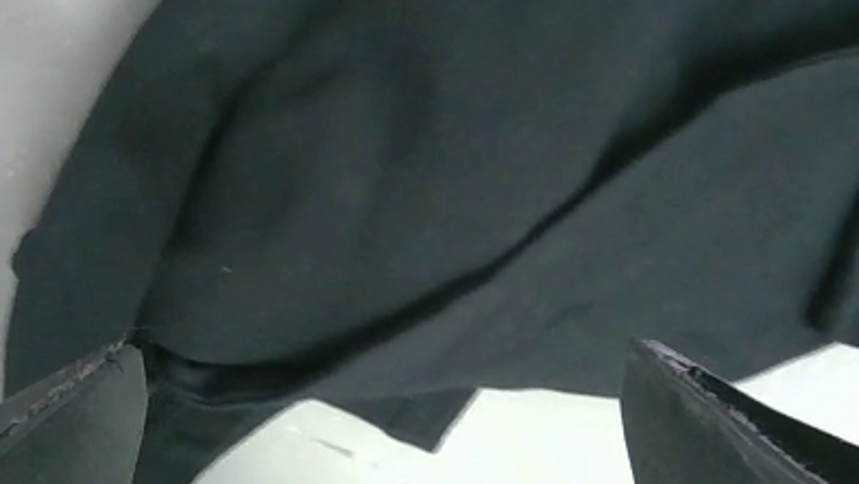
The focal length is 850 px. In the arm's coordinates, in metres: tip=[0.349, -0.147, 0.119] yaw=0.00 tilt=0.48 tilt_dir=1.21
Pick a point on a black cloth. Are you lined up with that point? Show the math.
Black cloth: at (659, 35)
Going straight down, the gripper lands at: (331, 222)
Gap right in the picture: about 0.084 m
Gap up in the picture: about 0.041 m
Picture right, in the arm's axes = (cos(yaw), sin(yaw)) = (cos(0.00), sin(0.00)) = (1.000, 0.000)
Picture up, in the arm's axes = (-sin(yaw), cos(yaw)) = (0.000, 1.000)
Move = gap right * picture right + gap up * picture up = 0.084 * (1.000, 0.000) + 0.041 * (0.000, 1.000) = (0.084, 0.041) m
Goal = tip + move = (0.349, -0.147) + (0.084, 0.041) = (0.433, -0.106) m
Length of the move = sqrt(0.084^2 + 0.041^2) = 0.093 m
Lined up (within 0.02 m)? 0.093 >= 0.02, so no
